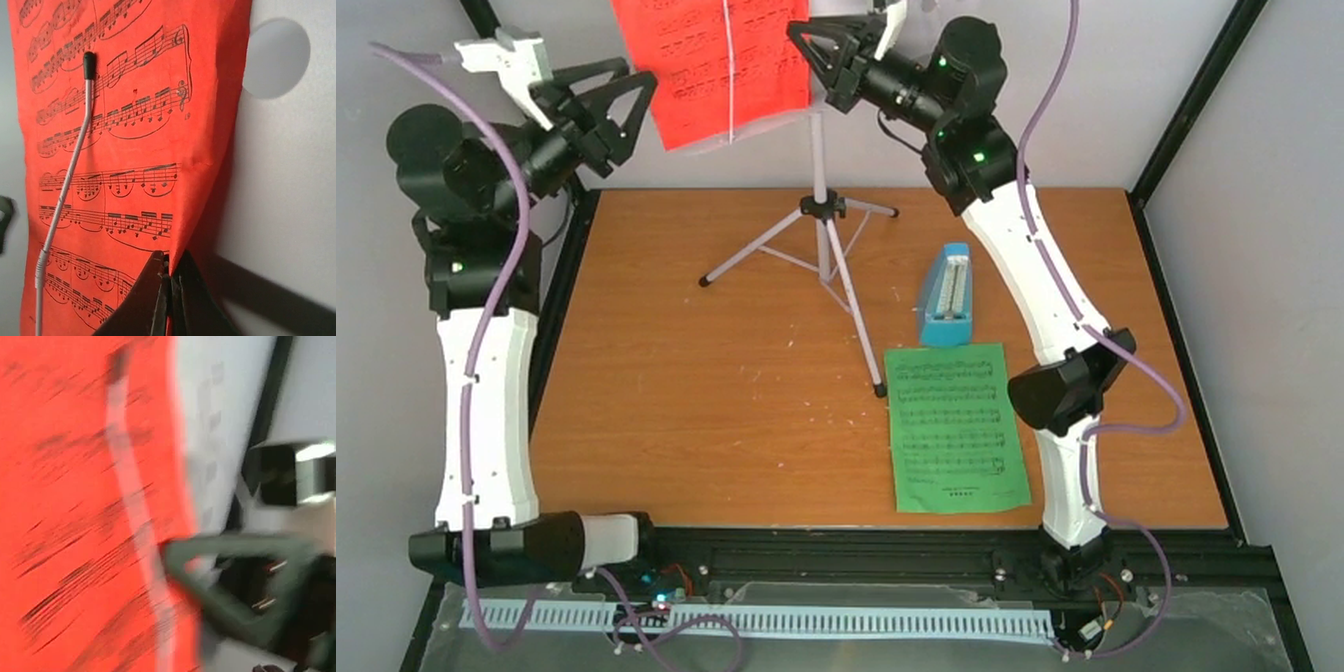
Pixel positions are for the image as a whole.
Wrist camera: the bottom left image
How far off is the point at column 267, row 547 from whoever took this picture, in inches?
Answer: 10.4 inches.
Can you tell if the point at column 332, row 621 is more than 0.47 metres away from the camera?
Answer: No.
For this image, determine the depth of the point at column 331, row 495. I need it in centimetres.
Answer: 29.8 centimetres.
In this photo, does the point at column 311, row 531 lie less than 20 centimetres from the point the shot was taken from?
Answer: No.
